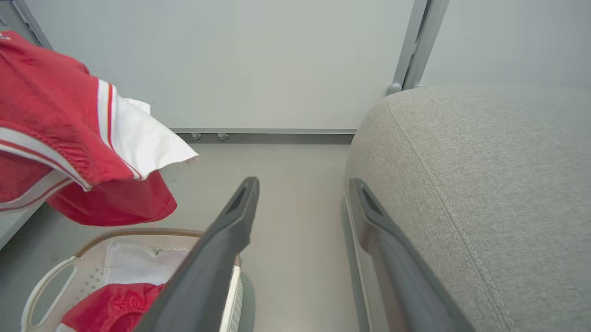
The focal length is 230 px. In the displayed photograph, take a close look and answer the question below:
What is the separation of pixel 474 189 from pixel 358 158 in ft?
0.669

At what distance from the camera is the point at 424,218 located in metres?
0.233

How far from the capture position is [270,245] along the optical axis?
541 millimetres

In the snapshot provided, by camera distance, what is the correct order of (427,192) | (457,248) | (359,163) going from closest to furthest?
1. (457,248)
2. (427,192)
3. (359,163)

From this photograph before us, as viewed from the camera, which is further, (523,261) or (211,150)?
(211,150)

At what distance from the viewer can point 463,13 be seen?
1.716ft

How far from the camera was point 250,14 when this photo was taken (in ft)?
1.769

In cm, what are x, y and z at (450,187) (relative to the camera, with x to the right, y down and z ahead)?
(16.1, 2.3, 23.1)

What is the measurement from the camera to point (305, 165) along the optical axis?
2.426ft

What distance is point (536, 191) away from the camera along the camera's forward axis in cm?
19.8

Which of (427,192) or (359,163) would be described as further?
(359,163)

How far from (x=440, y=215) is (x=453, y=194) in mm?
26

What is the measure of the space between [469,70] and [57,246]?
3.887 ft

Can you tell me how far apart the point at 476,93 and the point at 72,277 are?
0.715 metres

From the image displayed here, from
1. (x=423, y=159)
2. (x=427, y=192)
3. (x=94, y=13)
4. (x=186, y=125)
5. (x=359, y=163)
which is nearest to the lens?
(x=427, y=192)

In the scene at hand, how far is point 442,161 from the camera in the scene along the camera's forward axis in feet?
0.838

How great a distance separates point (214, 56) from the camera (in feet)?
1.995

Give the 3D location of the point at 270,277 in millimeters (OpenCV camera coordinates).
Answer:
(-54, 243, 487)

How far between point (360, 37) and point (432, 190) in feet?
1.582

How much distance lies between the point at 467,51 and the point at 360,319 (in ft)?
2.291

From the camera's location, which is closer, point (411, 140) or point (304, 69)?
point (411, 140)

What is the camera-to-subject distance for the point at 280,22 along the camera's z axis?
0.550m

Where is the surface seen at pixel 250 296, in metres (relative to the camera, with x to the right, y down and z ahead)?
(-0.093, 0.269, 0.460)
